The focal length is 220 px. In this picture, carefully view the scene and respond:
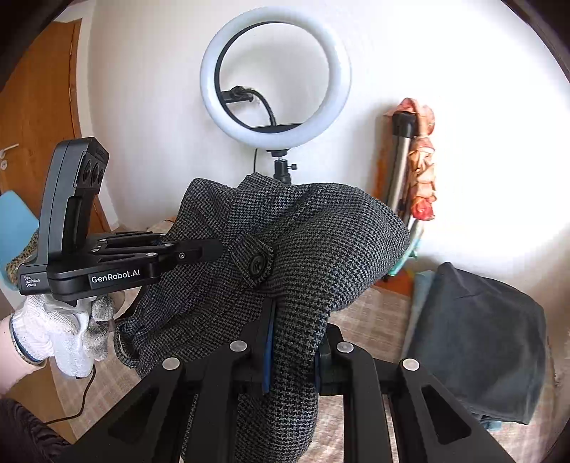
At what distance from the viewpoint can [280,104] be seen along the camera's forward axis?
0.367m

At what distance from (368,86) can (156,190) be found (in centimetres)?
85.7

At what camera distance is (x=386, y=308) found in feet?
1.120

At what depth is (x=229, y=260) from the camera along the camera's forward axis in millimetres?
166

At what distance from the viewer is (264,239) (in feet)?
0.505

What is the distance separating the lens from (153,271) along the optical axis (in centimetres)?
11.9

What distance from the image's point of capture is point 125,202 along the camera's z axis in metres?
1.101

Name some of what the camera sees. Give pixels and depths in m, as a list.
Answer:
- pants (314, 249): 0.107 m

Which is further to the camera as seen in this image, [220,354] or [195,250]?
[195,250]

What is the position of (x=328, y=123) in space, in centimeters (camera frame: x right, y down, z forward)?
(5.8, -17.6, 27.7)

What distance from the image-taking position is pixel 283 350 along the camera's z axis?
0.087 metres

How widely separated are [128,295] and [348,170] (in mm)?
518

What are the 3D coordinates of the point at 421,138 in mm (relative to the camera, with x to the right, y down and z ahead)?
(185, -150, 237)

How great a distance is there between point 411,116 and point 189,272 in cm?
32.7

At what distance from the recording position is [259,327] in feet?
0.286

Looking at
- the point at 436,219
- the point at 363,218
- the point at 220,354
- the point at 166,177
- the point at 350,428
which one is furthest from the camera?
the point at 166,177

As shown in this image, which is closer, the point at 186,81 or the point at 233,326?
the point at 233,326

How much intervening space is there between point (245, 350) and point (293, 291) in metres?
0.037
